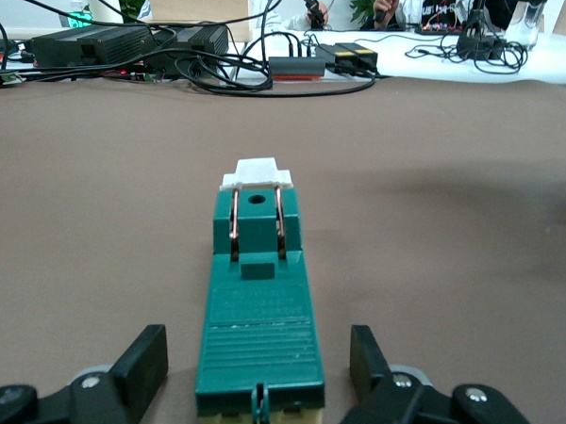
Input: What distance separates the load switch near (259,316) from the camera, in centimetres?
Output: 14.3 centimetres or so.
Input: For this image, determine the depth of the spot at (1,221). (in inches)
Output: I'd say 9.9 inches.
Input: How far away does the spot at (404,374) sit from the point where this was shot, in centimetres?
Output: Its depth is about 11.0 centimetres.
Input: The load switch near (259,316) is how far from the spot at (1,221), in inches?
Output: I'd say 8.5 inches.
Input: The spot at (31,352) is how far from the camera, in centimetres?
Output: Roughly 16.4 centimetres.
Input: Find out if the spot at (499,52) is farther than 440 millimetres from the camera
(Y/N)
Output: Y
